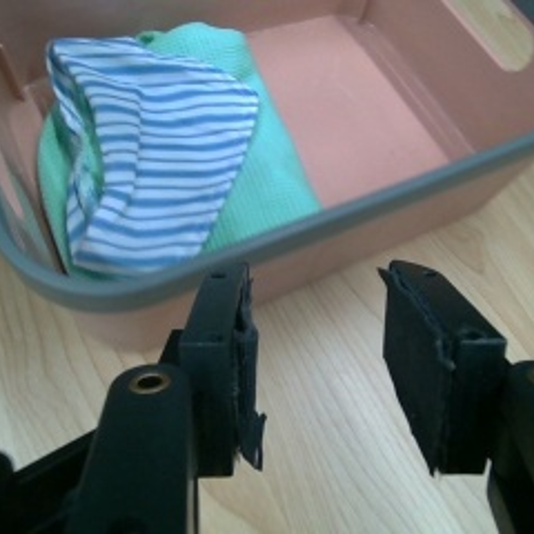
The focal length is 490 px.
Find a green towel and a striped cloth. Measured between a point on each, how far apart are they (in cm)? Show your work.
Green towel: pixel (272, 199), depth ≈ 23.6 cm
Striped cloth: pixel (152, 105), depth ≈ 25.0 cm
Offset across the image ≈ 8.0 cm
Depth offset = 25.0 − 23.6 = 1.4 cm
Distance = √(offset across the image² + depth offset²) = √(8.0² + 1.4²) = 8.1 cm
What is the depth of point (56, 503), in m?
0.06
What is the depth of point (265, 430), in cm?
21.5
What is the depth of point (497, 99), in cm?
27.9
